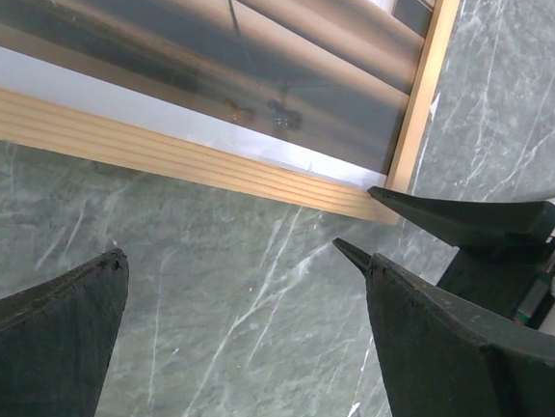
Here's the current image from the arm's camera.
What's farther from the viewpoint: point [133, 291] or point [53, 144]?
point [133, 291]
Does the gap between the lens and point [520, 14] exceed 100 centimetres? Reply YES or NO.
NO
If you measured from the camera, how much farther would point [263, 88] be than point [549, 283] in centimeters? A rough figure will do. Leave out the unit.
4
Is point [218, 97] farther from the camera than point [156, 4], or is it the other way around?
point [218, 97]
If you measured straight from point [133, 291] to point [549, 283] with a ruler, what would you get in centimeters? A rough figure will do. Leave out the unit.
22
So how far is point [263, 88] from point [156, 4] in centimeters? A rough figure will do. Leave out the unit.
7
